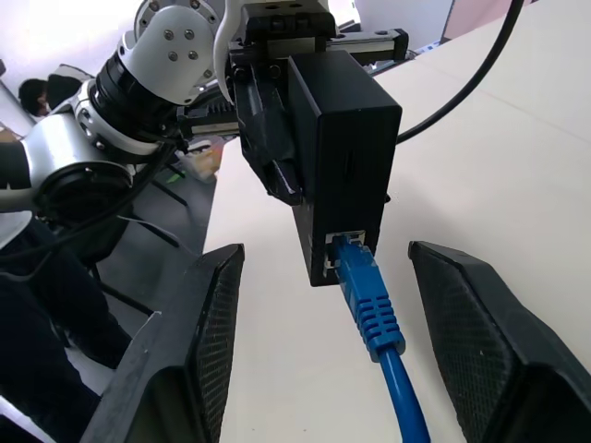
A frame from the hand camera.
Question: Kindly provide the distance between the spot at pixel (484,413) and the spot at pixel (271,159). Give it in inches. Round it. Just the number.
Answer: 3

Question: Does the spot at pixel (117,77) fall at a range of less than 5.3 inches from the camera? (yes/no)
Answer: No.

Question: camera to the spot at pixel (116,173) distance pls
Give it in inches. Round it. Just the number.
Answer: 10

